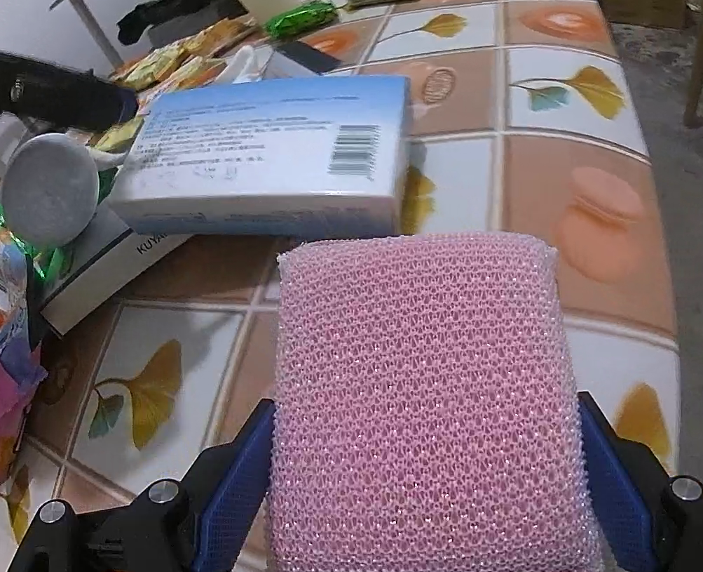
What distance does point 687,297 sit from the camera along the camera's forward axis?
1.753ft

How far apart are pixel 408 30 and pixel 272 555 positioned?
13.27 inches

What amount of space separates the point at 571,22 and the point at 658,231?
0.192 m

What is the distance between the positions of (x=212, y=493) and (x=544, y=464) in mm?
73

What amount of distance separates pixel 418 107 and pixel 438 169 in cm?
5.8

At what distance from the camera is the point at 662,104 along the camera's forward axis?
30.02 inches

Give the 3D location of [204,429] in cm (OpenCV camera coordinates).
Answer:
(-6.0, 5.5, 15.7)

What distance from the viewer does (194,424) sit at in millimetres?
160

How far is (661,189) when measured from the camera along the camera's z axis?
0.654m

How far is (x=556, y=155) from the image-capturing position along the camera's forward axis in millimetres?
173

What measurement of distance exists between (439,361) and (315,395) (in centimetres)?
3.2

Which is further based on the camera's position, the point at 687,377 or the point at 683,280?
the point at 683,280

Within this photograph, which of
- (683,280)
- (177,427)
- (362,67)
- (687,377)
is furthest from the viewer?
(683,280)

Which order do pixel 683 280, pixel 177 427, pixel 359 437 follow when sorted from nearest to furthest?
1. pixel 359 437
2. pixel 177 427
3. pixel 683 280

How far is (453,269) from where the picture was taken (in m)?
0.116

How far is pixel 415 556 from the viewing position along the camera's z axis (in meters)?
0.083

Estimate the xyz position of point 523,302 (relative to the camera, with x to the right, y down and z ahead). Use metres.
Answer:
(0.045, 0.004, 0.107)

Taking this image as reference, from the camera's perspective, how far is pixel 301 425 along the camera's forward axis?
103mm

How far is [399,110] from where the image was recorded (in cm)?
16.5

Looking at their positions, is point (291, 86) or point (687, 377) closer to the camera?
point (291, 86)

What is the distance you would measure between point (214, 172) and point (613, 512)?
0.567 ft

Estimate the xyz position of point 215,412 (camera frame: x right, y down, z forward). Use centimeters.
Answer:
(-5.5, 4.9, 16.0)

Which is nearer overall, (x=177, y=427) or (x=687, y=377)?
(x=177, y=427)
